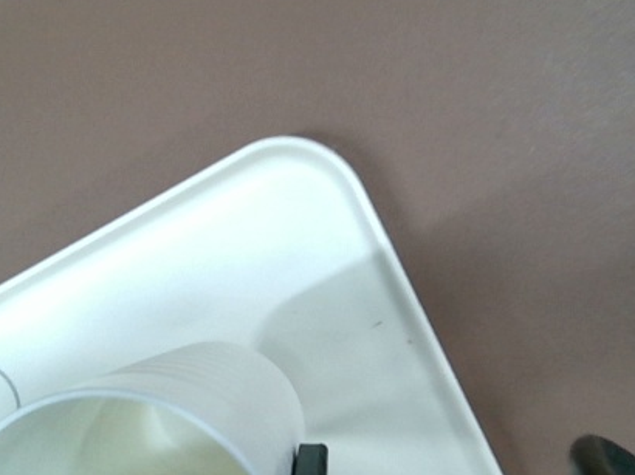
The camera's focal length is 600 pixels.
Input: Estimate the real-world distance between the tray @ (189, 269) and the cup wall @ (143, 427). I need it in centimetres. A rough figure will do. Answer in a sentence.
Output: From the tray @ (189, 269) to the cup wall @ (143, 427) it is 7 centimetres.
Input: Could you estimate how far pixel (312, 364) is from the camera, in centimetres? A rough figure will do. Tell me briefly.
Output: Along the camera's viewing axis, pixel (312, 364) is 24 centimetres out.
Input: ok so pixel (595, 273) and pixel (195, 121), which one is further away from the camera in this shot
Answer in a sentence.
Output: When pixel (595, 273) and pixel (195, 121) are compared by camera distance, the farther is pixel (195, 121).
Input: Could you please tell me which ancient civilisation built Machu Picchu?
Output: The Inca
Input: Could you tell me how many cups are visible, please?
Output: One cup
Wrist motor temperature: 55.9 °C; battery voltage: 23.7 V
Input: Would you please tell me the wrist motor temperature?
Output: The wrist motor temperature is 55.9 °C.
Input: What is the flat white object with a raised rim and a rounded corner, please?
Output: It is a white tray.
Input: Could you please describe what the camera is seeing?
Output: A white cup lies on its side on a white tray with rounded corners, and the tray rests on a plain brown surface. Small dark parts, probably the gripper's fingertips, show at the bottom edge. Soft shadows fall across the tray and the surface.
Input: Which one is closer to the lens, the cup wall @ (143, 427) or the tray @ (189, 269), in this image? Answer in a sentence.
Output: Comparing the cup wall @ (143, 427) with the tray @ (189, 269), the nearer to the camera is the cup wall.
